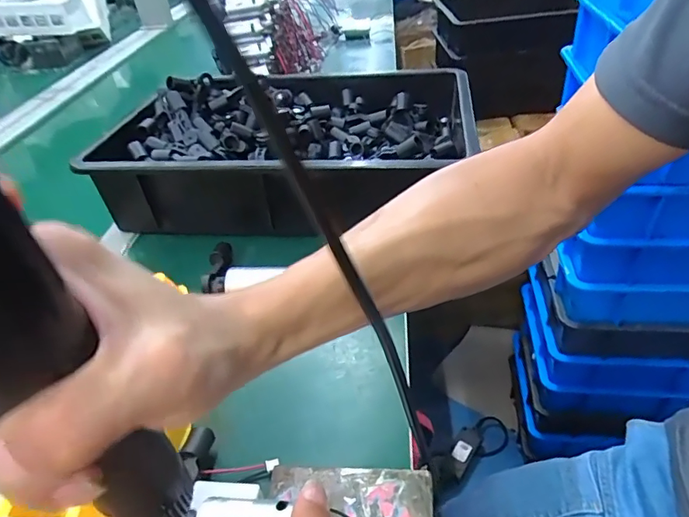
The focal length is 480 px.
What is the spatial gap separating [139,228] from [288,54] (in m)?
0.51

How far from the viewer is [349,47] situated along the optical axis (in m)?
1.09

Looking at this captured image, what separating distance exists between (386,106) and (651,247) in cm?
39.7

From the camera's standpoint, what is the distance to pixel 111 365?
0.13 m

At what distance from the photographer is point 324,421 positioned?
33.9 cm

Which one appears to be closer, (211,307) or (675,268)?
(211,307)

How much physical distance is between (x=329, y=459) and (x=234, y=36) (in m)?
0.69

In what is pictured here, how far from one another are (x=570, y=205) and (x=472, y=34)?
3.267ft

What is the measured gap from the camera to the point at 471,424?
1.12m

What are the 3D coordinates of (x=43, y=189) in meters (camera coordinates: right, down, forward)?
(-0.842, -0.193, 1.350)

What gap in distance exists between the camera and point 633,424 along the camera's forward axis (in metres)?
0.45

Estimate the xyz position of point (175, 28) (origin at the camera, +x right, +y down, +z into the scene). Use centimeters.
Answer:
(-53.2, -72.3, 151.4)

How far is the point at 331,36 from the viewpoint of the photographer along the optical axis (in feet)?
3.69

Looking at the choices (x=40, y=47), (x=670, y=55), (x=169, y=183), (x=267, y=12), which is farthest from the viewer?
(x=40, y=47)

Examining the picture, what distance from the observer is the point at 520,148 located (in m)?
0.28

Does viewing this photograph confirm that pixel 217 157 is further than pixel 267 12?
No

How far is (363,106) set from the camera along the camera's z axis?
62.6 centimetres

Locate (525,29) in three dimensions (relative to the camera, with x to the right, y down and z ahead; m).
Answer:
(0.437, -0.551, 1.148)

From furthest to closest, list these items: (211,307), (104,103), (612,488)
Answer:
(104,103) → (612,488) → (211,307)

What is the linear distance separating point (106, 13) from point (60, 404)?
5.248 feet

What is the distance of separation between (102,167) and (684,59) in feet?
1.55

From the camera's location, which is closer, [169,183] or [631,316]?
[169,183]

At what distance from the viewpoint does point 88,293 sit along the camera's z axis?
0.469ft
